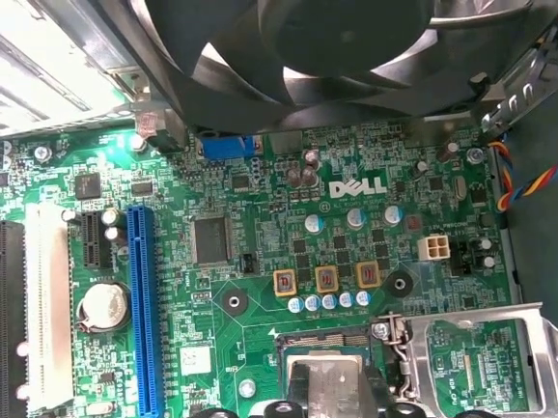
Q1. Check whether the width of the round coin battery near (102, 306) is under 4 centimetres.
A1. yes

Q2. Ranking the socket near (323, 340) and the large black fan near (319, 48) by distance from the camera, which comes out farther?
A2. The socket is the more distant one.

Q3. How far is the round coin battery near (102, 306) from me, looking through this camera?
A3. It's roughly 16.4 centimetres from the lens.

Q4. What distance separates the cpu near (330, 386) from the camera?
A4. 15.7 centimetres from the camera.

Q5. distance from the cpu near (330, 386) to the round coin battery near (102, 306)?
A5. It comes to 10.3 centimetres.

